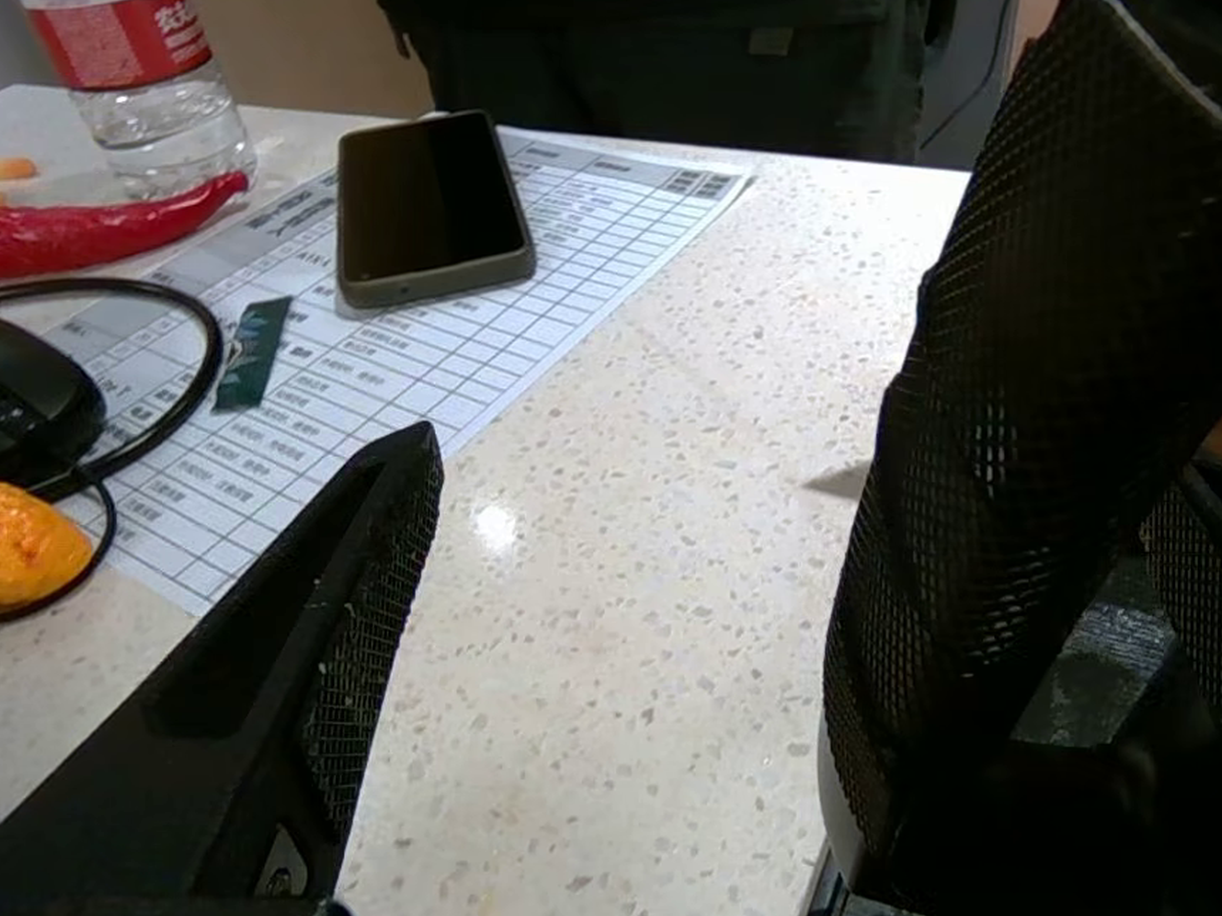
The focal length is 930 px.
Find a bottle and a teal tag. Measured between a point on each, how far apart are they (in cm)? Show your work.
Bottle: pixel (117, 26), depth ≈ 38.2 cm
Teal tag: pixel (262, 322), depth ≈ 36.6 cm
Gap across the image ≈ 14.7 cm
Depth gap = 38.2 − 36.6 = 1.6 cm
Distance = √(gap across the image² + depth gap²) = √(14.7² + 1.6²) = 14.8 cm
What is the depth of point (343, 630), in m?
0.07
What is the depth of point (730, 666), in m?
0.24
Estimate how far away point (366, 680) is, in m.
0.08
